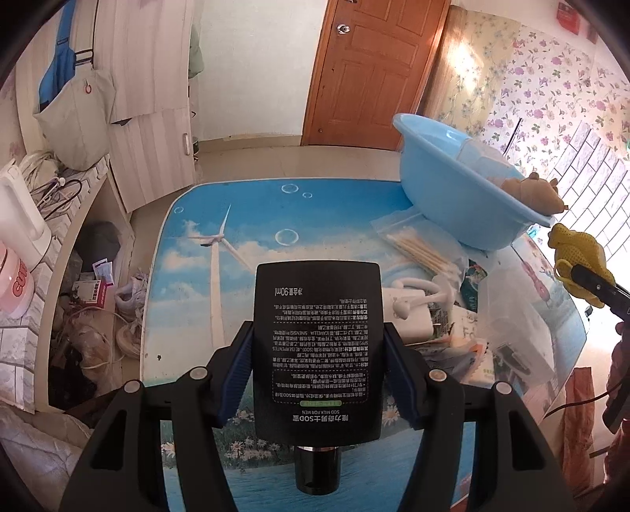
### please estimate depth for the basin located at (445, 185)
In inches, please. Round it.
Approximately 8 in.

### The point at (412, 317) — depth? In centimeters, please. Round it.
About 15 cm from the camera.

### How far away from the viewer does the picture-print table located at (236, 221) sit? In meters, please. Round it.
The camera is 0.22 m from the picture-print table located at (236, 221).

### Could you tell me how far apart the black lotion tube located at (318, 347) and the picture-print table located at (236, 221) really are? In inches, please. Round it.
Approximately 6 in.

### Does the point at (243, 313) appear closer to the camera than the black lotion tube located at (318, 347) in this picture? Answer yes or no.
No

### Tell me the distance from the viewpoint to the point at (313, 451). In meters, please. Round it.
0.09 m.

